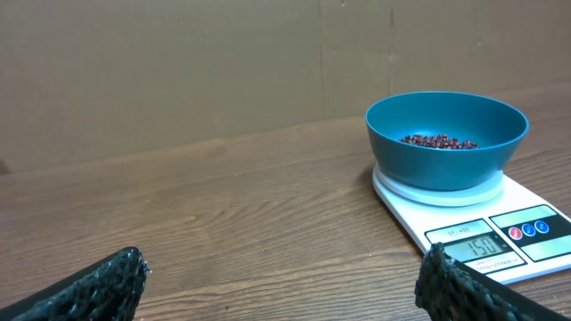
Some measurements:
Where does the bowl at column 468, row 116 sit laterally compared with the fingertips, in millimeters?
240 mm right
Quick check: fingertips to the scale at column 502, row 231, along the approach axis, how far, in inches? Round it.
roughly 6 in
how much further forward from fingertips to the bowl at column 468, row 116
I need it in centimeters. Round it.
roughly 30 cm
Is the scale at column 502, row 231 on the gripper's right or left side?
right
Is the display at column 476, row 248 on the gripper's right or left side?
right
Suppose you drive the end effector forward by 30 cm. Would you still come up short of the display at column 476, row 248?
no
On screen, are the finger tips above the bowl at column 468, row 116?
no
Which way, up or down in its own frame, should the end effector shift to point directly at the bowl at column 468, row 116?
down
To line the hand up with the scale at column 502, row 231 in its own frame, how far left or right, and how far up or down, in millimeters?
214 mm right and 115 mm down
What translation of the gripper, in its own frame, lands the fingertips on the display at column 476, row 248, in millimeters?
181 mm right, 122 mm down and 139 mm forward
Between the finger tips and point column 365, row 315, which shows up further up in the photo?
the finger tips
